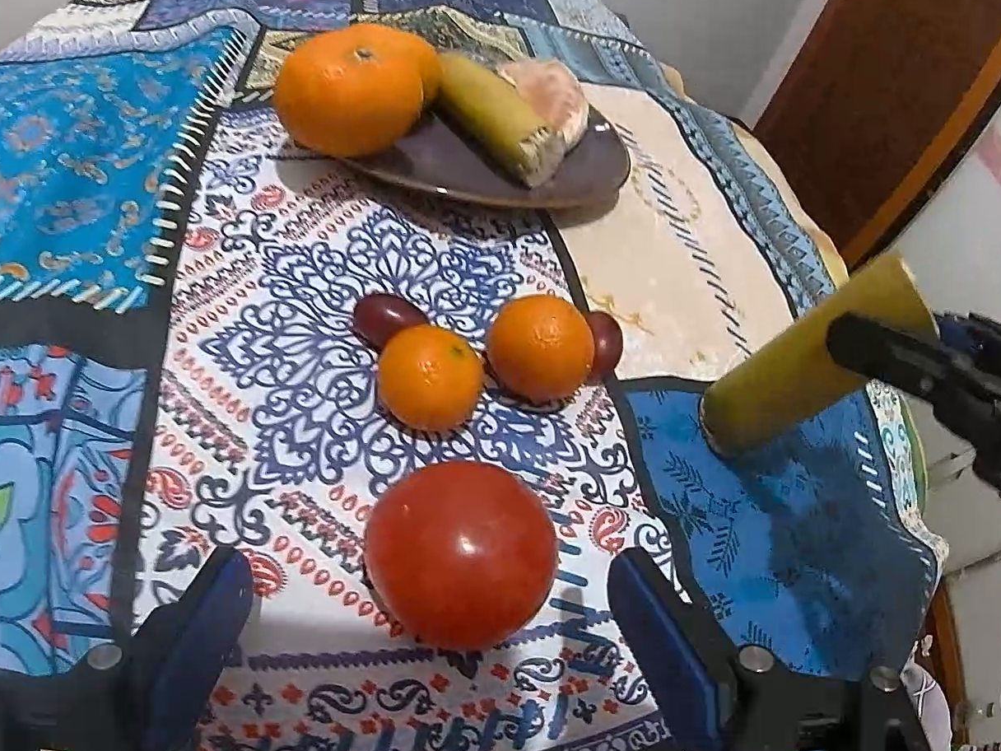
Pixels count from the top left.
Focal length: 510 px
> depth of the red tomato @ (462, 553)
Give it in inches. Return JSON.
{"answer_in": 4.2}
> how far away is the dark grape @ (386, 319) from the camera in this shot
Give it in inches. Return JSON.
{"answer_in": 6.7}
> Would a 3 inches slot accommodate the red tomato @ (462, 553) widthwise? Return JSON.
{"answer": true}
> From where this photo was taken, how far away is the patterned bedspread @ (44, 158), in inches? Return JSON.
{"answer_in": 7.4}
